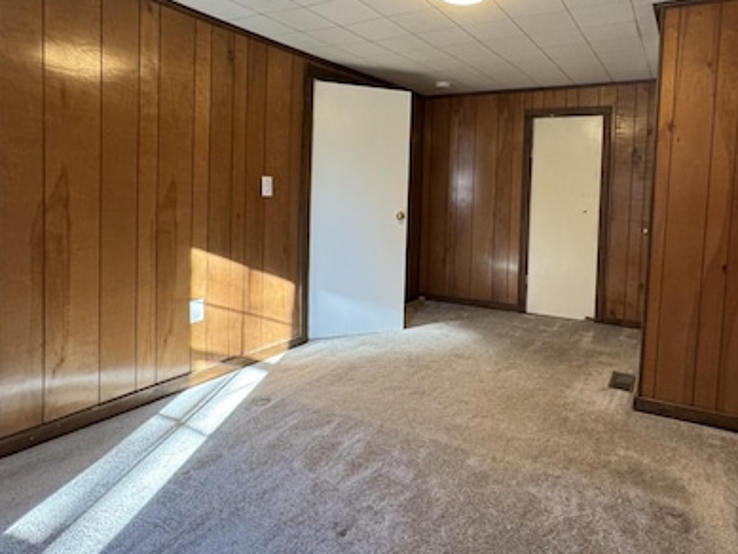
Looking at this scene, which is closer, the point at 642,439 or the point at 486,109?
the point at 642,439

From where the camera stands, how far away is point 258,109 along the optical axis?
3.24m

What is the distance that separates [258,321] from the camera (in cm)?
351

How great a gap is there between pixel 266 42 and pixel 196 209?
1238 mm

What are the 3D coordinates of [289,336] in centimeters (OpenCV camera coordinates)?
(-55, 41, 377)

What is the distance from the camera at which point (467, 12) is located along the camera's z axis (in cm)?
245

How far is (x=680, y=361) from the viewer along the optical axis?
240 centimetres

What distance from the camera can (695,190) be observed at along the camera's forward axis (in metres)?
2.23

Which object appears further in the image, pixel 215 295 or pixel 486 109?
pixel 486 109

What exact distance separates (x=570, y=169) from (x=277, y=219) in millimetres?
2659

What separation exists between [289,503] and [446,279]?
3.44m

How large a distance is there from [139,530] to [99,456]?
65 centimetres

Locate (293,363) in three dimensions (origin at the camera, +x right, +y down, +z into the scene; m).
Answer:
(-0.48, 0.55, 3.45)

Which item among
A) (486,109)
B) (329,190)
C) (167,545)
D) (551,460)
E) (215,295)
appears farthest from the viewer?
(486,109)

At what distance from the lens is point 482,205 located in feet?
15.5

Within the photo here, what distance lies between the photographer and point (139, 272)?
274 centimetres

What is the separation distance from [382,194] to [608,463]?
256cm

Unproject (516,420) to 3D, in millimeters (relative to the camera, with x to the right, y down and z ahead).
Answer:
(781, 722, 2501)

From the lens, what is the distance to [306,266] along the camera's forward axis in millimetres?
3801

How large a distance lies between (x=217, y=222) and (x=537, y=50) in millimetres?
2427

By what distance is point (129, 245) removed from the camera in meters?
2.67

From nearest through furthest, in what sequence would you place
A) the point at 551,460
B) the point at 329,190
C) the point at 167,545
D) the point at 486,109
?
1. the point at 167,545
2. the point at 551,460
3. the point at 329,190
4. the point at 486,109

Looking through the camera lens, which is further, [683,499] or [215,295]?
[215,295]
